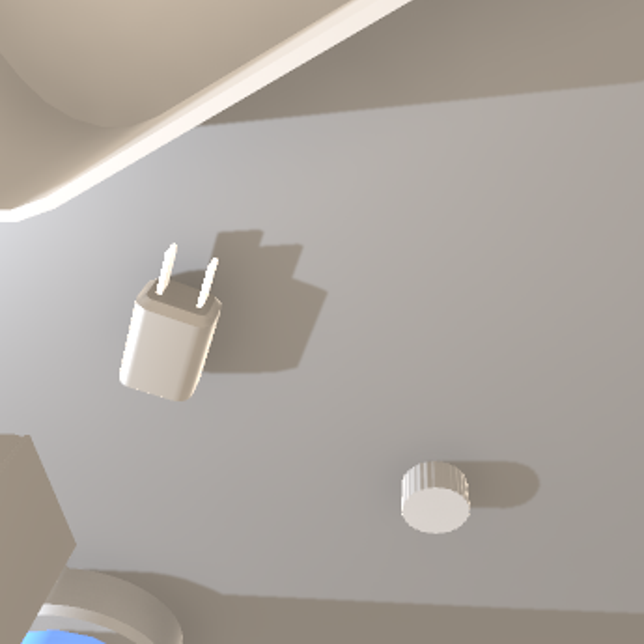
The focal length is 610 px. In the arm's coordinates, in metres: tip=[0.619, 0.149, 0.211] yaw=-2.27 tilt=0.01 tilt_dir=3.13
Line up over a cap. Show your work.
Cap: pixel (435, 497)
Spot straight below the gripper: (415, 191)
Error right in the image ≈ 0.006 m
Error up in the image ≈ -0.116 m
Image right, in the arm's axes = (cos(yaw), sin(yaw)) = (cos(-2.27), sin(-2.27)) = (-0.644, -0.765)
Image up, in the arm's axes = (-sin(yaw), cos(yaw)) = (0.765, -0.644)
Move = error right · image right + error up · image up = 0.006 · (-0.644, -0.765) + (-0.116) · (0.765, -0.644) = (-0.093, 0.070) m
Goal = tip + move = (0.619, 0.149) + (-0.093, 0.070) = (0.526, 0.219) m
Length of the move = √((-0.093)² + 0.070²) = 0.116 m
Lined up to begin with (within 0.02 m)? 0.116 ≥ 0.02, so no
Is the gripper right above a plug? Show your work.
Plug: pixel (170, 335)
Spot straight below the gripper: (415, 191)
Error right in the image ≈ -0.076 m
Error up in the image ≈ -0.039 m
Image right, in the arm's axes = (cos(yaw), sin(yaw)) = (cos(-2.27), sin(-2.27)) = (-0.644, -0.765)
Image up, in the arm's axes = (-sin(yaw), cos(yaw)) = (0.765, -0.644)
Move = error right · image right + error up · image up = -0.076 · (-0.644, -0.765) + (-0.039) · (0.765, -0.644) = (0.019, 0.083) m
Goal = tip + move = (0.619, 0.149) + (0.019, 0.083) = (0.638, 0.232) m
Length of the move = √(0.019² + 0.083²) = 0.085 m
Lined up (within 0.02 m)? 0.085 ≥ 0.02, so no
